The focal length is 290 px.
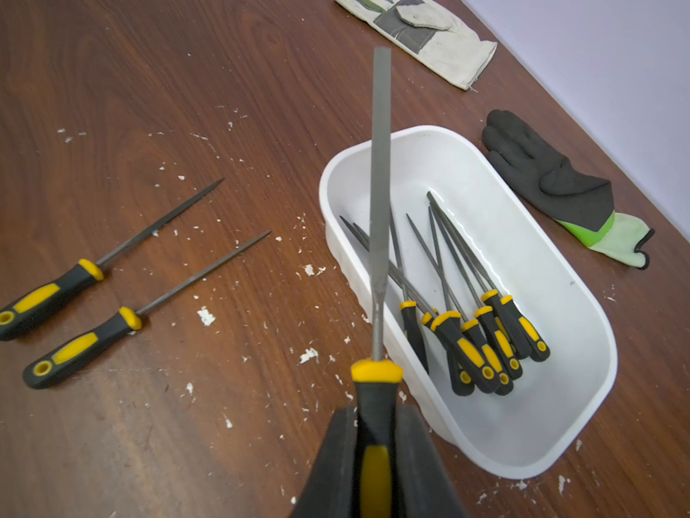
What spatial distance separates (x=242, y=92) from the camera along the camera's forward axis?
14.07 inches

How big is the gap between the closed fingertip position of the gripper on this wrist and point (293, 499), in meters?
0.148

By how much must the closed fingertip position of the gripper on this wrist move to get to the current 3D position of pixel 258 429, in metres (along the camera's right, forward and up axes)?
(-0.067, 0.116, -0.063)

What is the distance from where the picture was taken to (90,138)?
11.55 inches

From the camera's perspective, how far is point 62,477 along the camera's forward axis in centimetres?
18.6

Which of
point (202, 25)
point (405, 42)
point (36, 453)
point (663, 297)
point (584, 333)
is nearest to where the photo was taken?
point (36, 453)

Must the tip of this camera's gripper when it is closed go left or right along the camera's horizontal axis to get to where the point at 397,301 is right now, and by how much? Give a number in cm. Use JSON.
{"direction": "right", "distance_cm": 4.4}

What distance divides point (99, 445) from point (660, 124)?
26.88 inches

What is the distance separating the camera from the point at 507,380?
23.6 centimetres

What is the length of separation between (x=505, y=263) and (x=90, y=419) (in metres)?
0.343

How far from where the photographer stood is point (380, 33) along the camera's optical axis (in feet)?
1.524

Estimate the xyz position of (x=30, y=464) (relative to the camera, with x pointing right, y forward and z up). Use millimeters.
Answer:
(-188, 186, -115)

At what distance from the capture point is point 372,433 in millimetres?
79

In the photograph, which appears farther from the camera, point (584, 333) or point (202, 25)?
point (202, 25)

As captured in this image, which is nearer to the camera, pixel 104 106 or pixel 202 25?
pixel 104 106

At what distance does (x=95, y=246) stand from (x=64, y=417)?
118mm

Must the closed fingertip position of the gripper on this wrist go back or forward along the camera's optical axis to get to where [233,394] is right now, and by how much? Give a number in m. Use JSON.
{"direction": "forward", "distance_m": 0.124}

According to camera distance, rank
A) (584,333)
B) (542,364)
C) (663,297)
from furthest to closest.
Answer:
(663,297)
(542,364)
(584,333)

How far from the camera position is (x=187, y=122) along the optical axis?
12.70 inches

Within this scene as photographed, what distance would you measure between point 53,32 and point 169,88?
0.453 ft

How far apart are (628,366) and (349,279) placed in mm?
304

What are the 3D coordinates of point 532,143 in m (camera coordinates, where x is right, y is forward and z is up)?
(0.252, 0.376, 0.145)

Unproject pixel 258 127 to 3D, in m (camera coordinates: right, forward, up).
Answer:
(-0.096, 0.337, 0.139)

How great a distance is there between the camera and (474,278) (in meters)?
0.289

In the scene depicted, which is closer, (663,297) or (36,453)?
(36,453)

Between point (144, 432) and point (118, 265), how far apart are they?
0.400 ft

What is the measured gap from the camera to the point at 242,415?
21.3 centimetres
